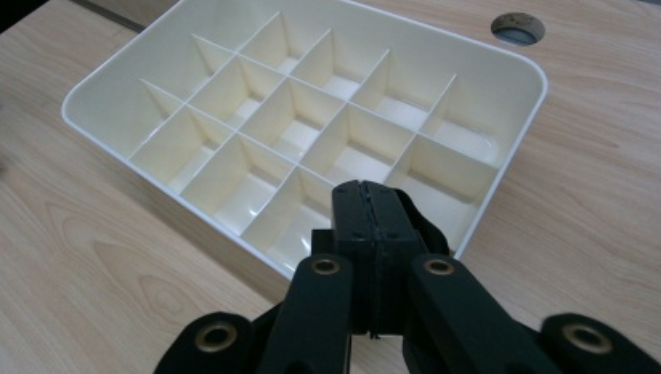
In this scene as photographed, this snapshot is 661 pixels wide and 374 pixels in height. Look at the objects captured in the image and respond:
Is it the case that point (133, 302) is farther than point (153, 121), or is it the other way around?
point (153, 121)

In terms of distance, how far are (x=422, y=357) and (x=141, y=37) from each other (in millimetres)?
317

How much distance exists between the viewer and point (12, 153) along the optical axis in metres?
0.344

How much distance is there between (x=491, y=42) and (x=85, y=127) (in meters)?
0.367

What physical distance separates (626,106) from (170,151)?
38.0 centimetres

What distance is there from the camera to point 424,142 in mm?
242

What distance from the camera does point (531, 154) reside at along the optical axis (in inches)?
10.88

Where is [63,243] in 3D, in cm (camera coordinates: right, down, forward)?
(-22.2, 4.7, 28.7)

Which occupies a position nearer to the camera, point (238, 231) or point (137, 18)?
point (238, 231)

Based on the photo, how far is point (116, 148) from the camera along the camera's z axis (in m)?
0.300

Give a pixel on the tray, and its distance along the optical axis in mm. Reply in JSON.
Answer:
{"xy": [103, 84], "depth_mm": 274}

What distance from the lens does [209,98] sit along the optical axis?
0.300m

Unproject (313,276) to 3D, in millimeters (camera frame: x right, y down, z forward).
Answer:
(-3, 17, 68)

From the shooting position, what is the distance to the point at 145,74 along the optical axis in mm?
299

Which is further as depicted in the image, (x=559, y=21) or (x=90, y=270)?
(x=559, y=21)

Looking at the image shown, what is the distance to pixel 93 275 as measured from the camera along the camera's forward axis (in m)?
0.271

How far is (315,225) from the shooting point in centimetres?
26.6

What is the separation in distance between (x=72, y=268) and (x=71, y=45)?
0.967 ft
